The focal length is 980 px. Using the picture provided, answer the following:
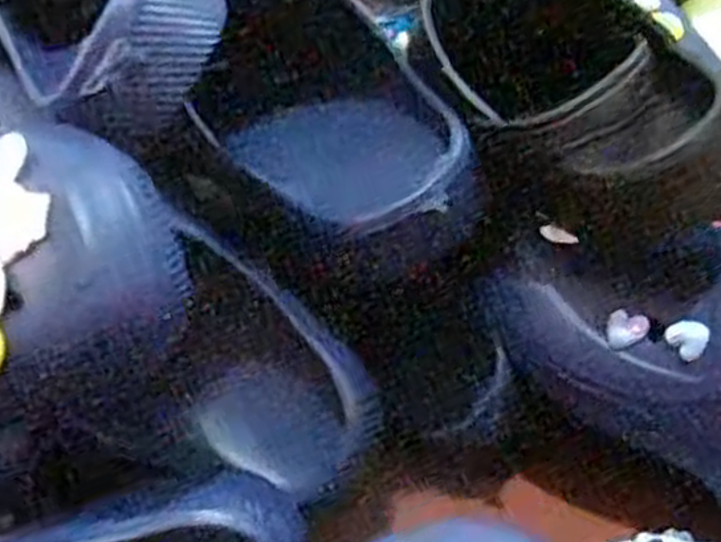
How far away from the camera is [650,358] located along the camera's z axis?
1.465ft

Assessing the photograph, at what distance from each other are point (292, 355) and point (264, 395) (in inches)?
0.99

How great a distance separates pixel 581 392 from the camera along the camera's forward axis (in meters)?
0.477

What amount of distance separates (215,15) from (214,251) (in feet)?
0.333

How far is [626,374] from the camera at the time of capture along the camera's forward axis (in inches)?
17.96

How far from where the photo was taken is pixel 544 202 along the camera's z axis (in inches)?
18.22

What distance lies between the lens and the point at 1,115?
0.525 metres

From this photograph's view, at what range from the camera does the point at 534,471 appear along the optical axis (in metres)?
0.515

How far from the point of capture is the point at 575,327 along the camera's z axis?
0.466 m

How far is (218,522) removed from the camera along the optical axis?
0.420 meters

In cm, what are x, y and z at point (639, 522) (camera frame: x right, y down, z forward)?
(14.7, 13.3, 49.4)

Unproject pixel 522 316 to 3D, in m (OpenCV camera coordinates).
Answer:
(0.081, 0.022, 0.482)

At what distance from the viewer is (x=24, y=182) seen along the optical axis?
1.226 ft

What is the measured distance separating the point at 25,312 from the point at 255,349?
12.7 centimetres

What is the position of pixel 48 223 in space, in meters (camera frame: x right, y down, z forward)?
(-0.106, -0.015, 0.366)
